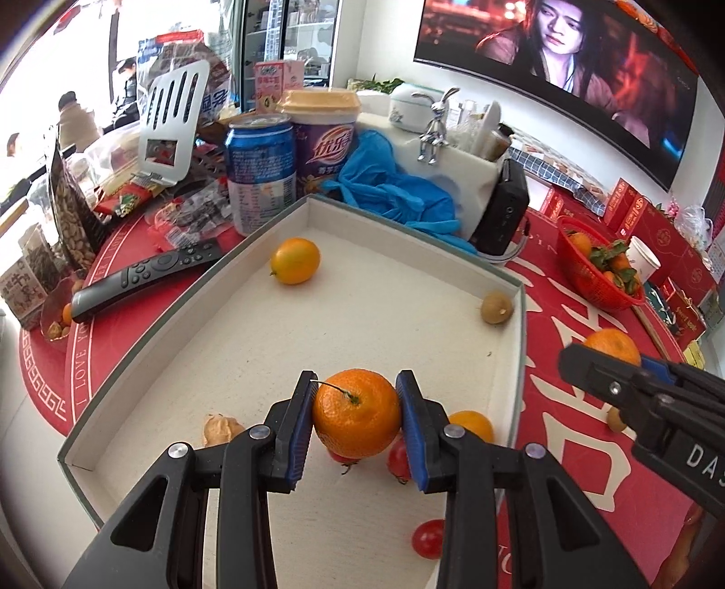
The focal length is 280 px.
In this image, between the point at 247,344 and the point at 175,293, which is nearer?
the point at 247,344

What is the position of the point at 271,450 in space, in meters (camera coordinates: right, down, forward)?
(-0.025, 0.042, 0.073)

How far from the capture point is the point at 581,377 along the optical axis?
94 millimetres

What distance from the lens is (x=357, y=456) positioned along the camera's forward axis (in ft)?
0.314

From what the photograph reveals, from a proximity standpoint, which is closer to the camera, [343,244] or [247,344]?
[247,344]

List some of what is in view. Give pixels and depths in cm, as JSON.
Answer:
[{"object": "grey tray", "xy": [521, 317], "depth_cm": 17.7}, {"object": "stemmed tangerine", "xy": [357, 412], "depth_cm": 9.0}, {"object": "cherry tomatoes", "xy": [399, 460], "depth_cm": 12.0}]

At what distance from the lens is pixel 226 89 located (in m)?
0.258

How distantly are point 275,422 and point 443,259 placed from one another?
188mm

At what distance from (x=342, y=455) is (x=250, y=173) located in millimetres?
208

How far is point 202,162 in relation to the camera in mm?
282

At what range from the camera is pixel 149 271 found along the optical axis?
18.6cm

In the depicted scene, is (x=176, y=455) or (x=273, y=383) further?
(x=273, y=383)

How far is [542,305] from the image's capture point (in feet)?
0.791

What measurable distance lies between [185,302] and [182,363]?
40 millimetres

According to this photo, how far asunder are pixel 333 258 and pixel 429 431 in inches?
7.10

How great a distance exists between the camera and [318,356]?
17.3 centimetres

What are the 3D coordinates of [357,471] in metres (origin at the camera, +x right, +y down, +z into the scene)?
(0.001, 0.085, 0.129)

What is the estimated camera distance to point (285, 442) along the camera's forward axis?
7.3 centimetres
